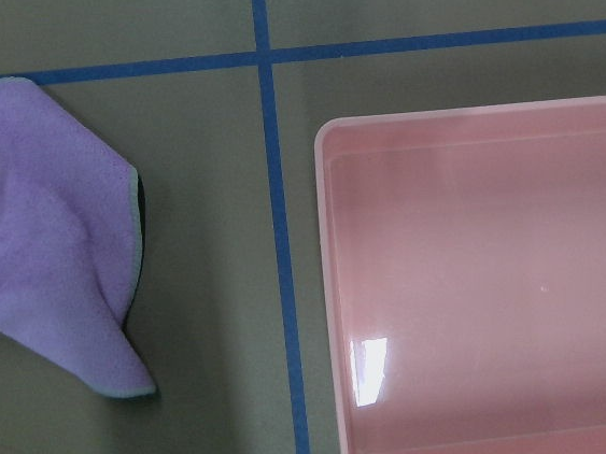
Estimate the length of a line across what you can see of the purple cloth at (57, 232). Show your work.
Actual span ≈ 19.2 cm
Edges: (46, 95), (69, 372)
Span in pixels = √((69 − 46)² + (372 − 95)²) = 278 px
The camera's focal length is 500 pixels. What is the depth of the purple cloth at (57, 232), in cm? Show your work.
Depth = focal length × actual span / span in pixels = 500 × 19.2 / 278 = 34.5 cm
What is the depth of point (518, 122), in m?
0.31
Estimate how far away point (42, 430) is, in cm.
35.7
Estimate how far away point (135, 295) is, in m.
0.36
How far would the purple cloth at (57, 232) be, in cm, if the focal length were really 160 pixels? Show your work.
Depth = focal length × actual span / span in pixels = 160 × 19.2 / 278 = 11.1 cm
